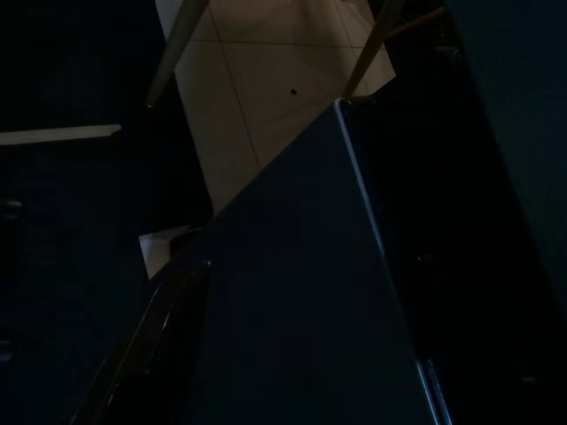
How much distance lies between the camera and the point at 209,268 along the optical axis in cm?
10.5

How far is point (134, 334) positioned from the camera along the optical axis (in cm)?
7.2

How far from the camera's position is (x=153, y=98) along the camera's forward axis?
93.7 centimetres

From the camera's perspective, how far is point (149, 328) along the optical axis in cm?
7.3

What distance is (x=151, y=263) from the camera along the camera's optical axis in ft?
2.941

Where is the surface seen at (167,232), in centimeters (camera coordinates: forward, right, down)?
(94.1, -30.2, 6.4)

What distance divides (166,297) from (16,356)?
877mm

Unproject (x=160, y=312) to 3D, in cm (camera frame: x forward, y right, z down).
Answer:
(7.8, -2.7, 2.3)

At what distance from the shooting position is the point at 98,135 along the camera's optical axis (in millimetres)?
945

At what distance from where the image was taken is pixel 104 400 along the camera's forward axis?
63 mm

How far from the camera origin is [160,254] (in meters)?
0.913

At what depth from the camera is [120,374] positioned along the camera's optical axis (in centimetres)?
6.4

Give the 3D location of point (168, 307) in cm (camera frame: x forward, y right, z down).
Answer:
(7.9, -2.5, 2.2)
